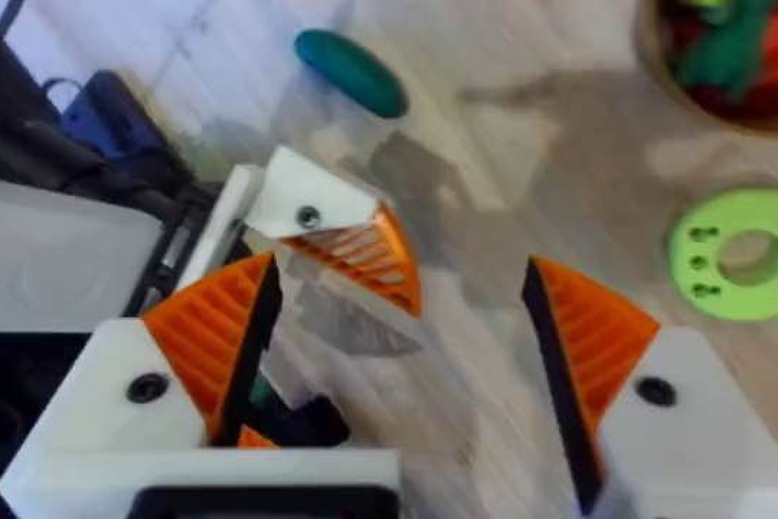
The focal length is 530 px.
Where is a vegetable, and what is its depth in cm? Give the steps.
Location: (350, 72)
Endpoints: (300, 33), (407, 109)
Apparent size = √((407 − 300)² + (109 − 33)²) = 131 px
True size ≈ 9.1 cm
Depth = focal length × true size ÷ apparent size = 530 × 9.1 ÷ 131 = 36.8 cm
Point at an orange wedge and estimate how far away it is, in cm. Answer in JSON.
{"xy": [363, 258], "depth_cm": 25.4}
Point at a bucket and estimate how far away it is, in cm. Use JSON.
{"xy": [747, 58], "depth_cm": 24.6}
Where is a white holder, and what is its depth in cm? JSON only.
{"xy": [291, 209], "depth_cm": 23.7}
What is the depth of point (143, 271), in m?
0.23
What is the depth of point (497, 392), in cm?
42.3
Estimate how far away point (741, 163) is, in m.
0.34
